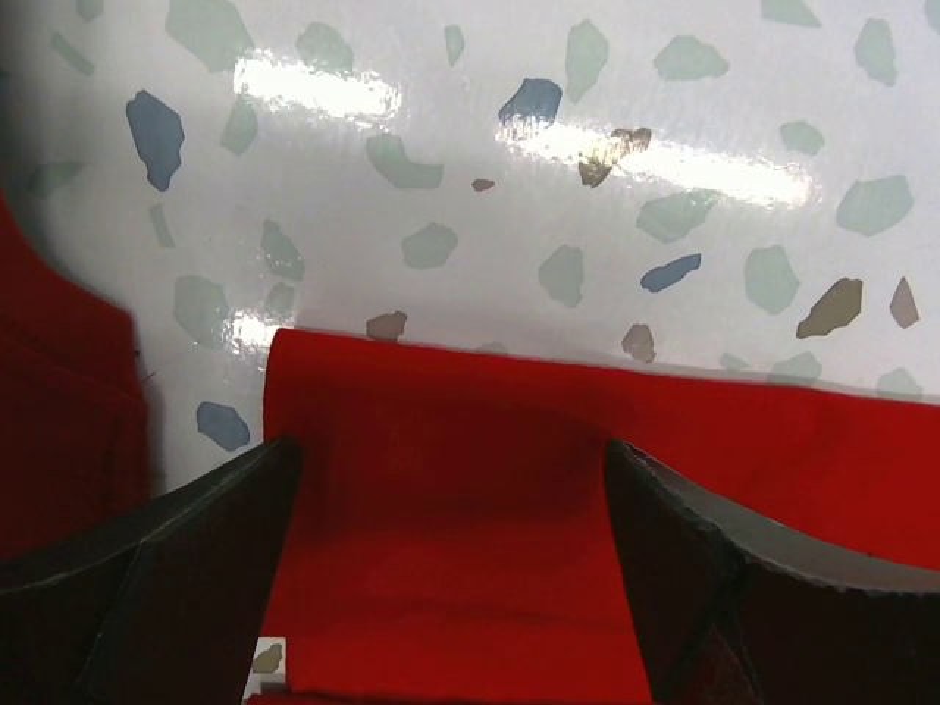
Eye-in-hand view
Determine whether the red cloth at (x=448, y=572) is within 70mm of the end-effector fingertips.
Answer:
Yes.
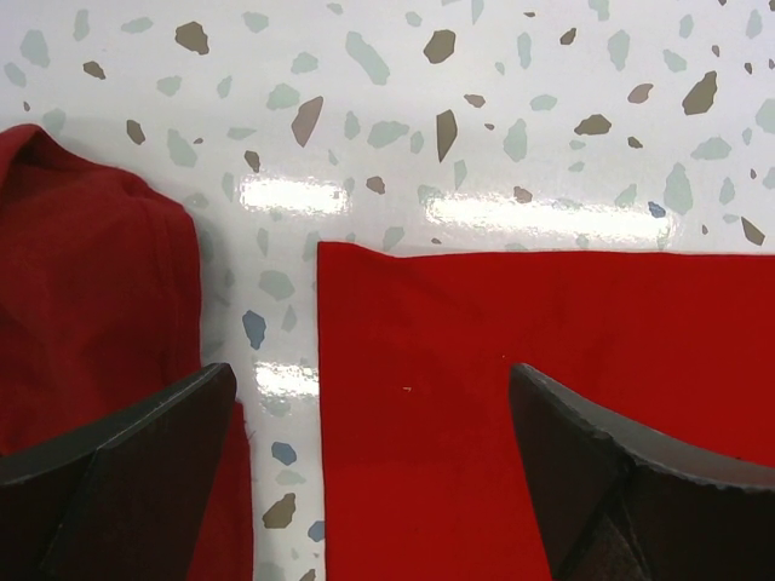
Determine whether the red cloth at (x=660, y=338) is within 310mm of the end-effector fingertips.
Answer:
Yes.
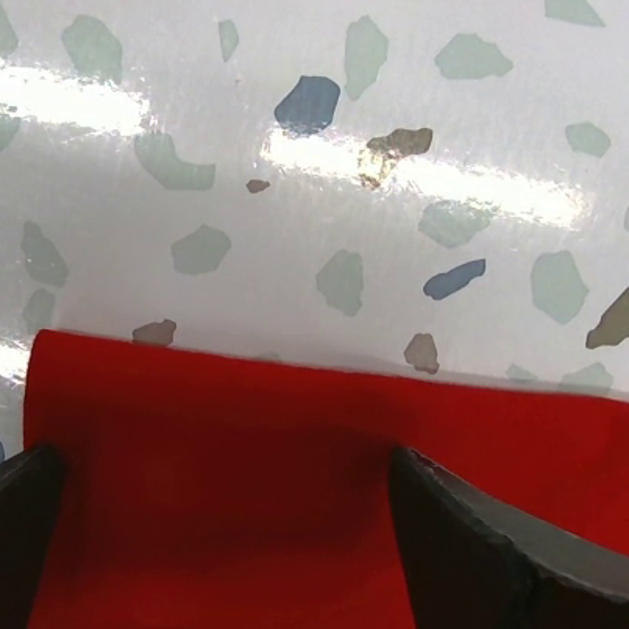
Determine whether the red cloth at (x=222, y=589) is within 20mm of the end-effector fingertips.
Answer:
No.
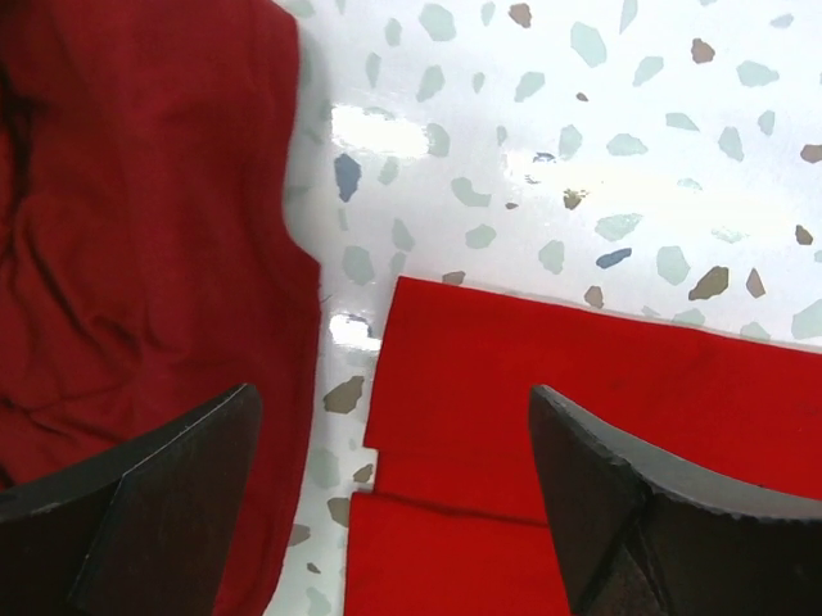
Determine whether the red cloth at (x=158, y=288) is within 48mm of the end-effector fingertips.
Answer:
No.
